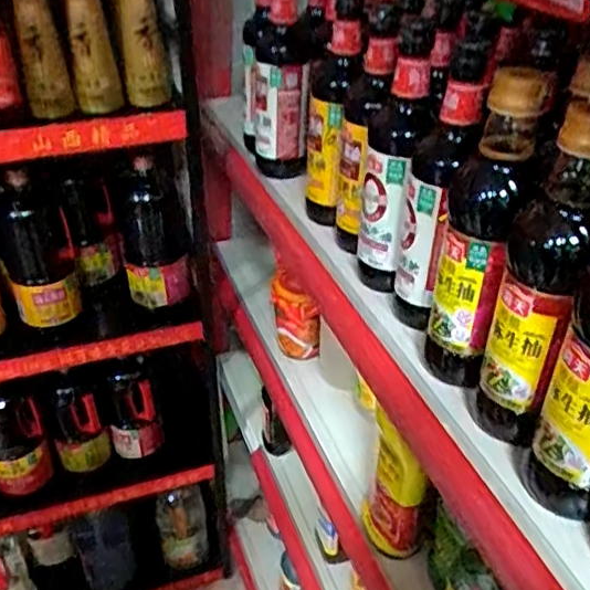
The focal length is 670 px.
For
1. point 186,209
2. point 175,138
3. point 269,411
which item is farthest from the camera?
point 269,411

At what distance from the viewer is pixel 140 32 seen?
102.8 centimetres

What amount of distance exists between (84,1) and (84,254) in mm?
435

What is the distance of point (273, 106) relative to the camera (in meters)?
0.919

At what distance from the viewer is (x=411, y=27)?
0.601 meters

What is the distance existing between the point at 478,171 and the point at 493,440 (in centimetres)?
22.4

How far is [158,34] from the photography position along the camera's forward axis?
1058mm

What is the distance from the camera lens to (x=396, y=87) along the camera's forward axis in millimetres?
630

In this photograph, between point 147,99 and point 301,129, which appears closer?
point 301,129

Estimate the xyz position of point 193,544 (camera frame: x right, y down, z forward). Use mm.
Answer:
(-242, 595, 1588)

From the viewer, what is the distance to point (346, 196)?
0.773 meters

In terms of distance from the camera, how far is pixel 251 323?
1.295 meters

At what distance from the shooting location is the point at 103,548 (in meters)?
1.569

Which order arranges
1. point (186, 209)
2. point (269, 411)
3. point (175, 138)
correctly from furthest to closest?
1. point (269, 411)
2. point (186, 209)
3. point (175, 138)

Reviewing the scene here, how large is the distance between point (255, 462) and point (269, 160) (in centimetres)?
65.8

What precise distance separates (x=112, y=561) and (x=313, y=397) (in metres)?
0.796

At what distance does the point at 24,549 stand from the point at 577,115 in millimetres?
1518

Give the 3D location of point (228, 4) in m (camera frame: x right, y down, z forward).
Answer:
(-0.118, -0.511, 1.193)

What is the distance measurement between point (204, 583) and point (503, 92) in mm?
1461

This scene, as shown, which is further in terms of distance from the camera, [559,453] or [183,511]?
[183,511]

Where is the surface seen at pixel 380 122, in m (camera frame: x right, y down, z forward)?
(0.084, -0.169, 0.659)

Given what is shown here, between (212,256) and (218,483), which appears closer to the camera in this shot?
(212,256)

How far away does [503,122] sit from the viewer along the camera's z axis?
1.619 feet
